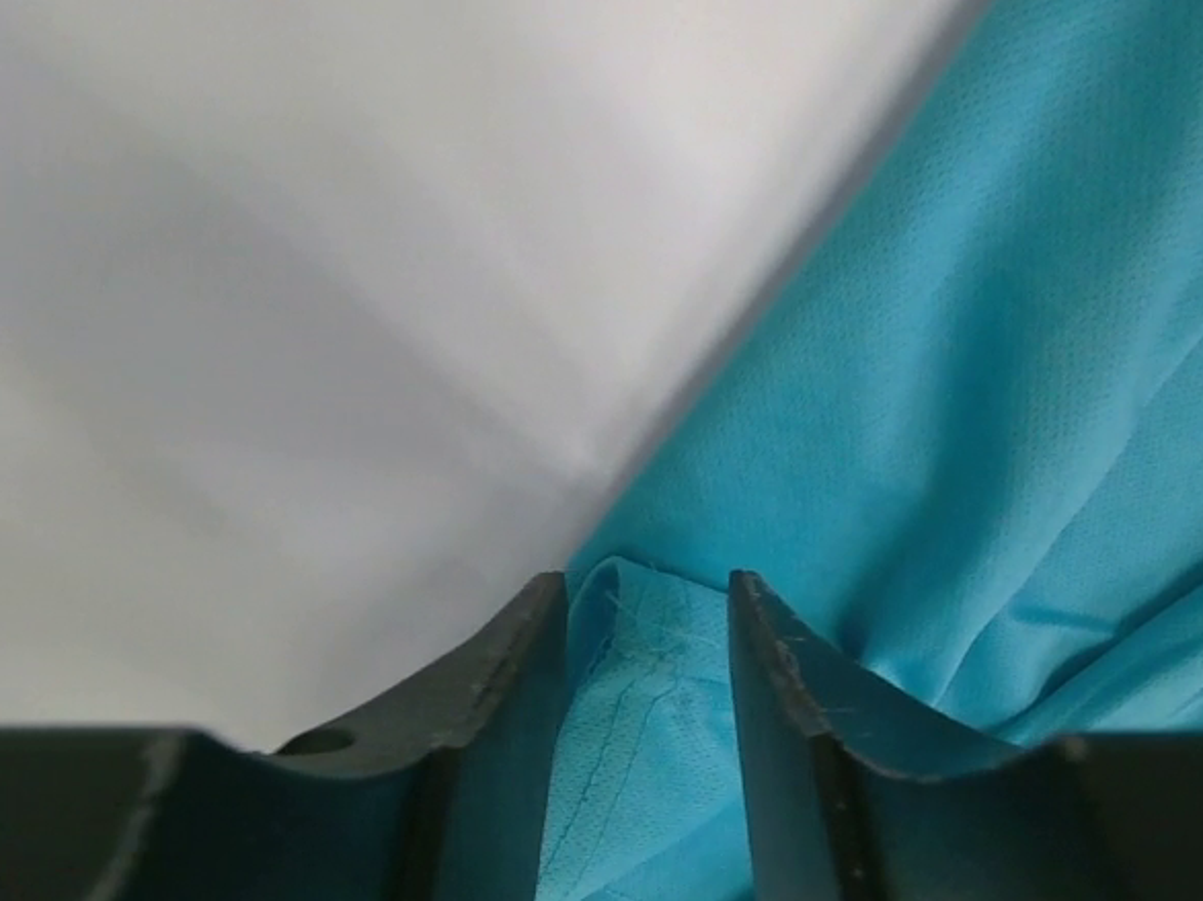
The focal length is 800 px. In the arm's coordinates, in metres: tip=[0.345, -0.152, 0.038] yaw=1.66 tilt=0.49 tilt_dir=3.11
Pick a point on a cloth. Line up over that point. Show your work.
Cloth: at (1000, 444)
Where the gripper would land: (640, 562)
Error right in the image: about 0.071 m
Error up in the image: about 0.022 m
Image right, in the arm's axes = (cos(yaw), sin(yaw)) = (cos(1.66), sin(1.66)) = (-0.089, 0.996)
Image up, in the arm's axes = (-sin(yaw), cos(yaw)) = (-0.996, -0.089)
Move = error right * image right + error up * image up = 0.071 * (-0.089, 0.996) + 0.022 * (-0.996, -0.089) = (-0.028, 0.069) m
New position = tip + move = (0.345, -0.152) + (-0.028, 0.069) = (0.317, -0.083) m
Length of the move = sqrt((-0.028)^2 + 0.069^2) = 0.074 m
Lined up before moving (within 0.02 m)? 0.074 >= 0.02, so no
